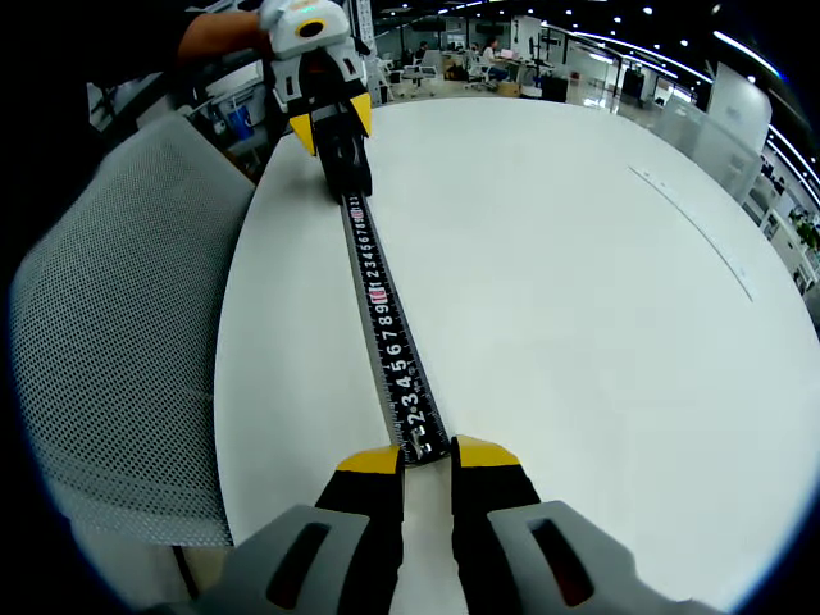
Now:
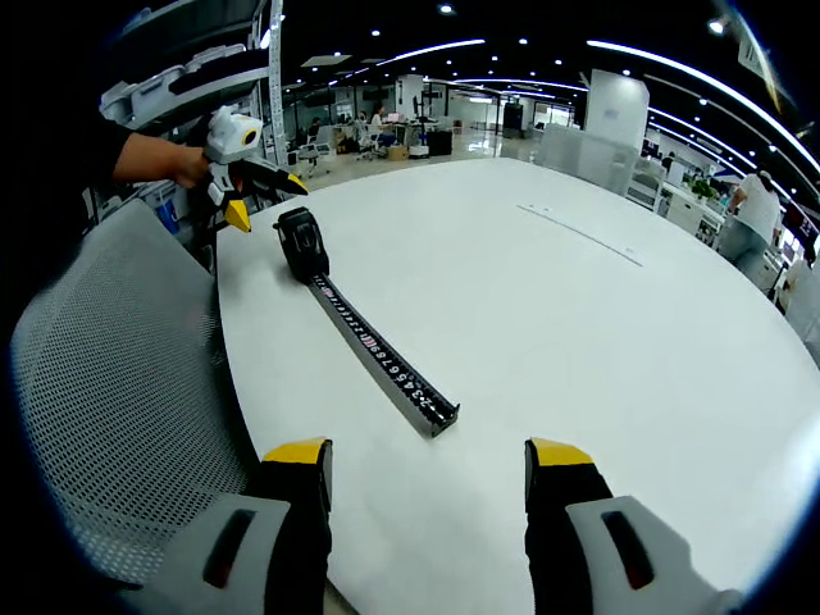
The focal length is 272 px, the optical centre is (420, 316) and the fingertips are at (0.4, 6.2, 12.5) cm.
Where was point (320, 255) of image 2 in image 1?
[360, 170]
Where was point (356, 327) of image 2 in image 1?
[371, 270]
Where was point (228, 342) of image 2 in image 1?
[233, 264]
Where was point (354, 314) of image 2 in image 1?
[376, 251]
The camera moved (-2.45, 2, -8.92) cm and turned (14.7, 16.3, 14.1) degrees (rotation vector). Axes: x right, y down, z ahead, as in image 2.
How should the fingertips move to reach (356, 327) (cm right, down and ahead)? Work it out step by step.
Same point in image 1: (371, 270)
Lens distortion: small
With the camera's turn undone = (371, 270) rotated by (-14.7, -16.3, -14.1) degrees = (283, 364)
Parallax in x = 283 - 356 = -73 px
Pixels from centre = 283 - 420 = -137 px
Depth = (focal length × move right - pixels from centre × move ahead) / parallax = (272 × (-2.45) - (-137) × (-8.92)) / (-73) = (-666.4 - 1222.04) / (-73) = -1888.44 / (-73) = 25.9 cm
Right of the camera = (x - centre x) × depth / focal length = (356 - 420) × 25.9 / 272 = -6.1 cm
Down from the camera = (y - centre y) × depth / focal length = (327 - 316) × 25.9 / 272 = 1.0 cm
From the fingertips = (right, down, depth) - fingertips = (-6.1, 1.0, 25.9) - (0.4, 6.2, 12.5) = (-6.5, -5.2, 13.4) cm
Between the fingers? no
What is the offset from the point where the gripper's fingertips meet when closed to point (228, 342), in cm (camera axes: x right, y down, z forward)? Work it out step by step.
Same point in image 1: (233, 264)
Lens distortion: significant, but it mostly cancels in the depth
With the camera's turn undone = (233, 264) rotated by (-14.7, -16.3, -14.1) degrees = (84, 403)
Parallax in x = 84 - 228 = -144 px
Pixels from centre = 84 - 420 = -336 px
Depth = (focal length × move right - pixels from centre × move ahead) / parallax = (272 × (-2.45) - (-336) × (-8.92)) / (-144) = (-666.4 - 2997.12) / (-144) = -3663.52 / (-144) = 25.4 cm
Right of the camera ≈ -21.9 cm
Down from the camera ≈ 3.0 cm
From the fingertips = (right, down, depth) - fingertips = (-21.9, 3.0, 25.4) - (0.4, 6.2, 12.5) = (-22.3, -3.2, 12.9) cm
Between the fingers? no
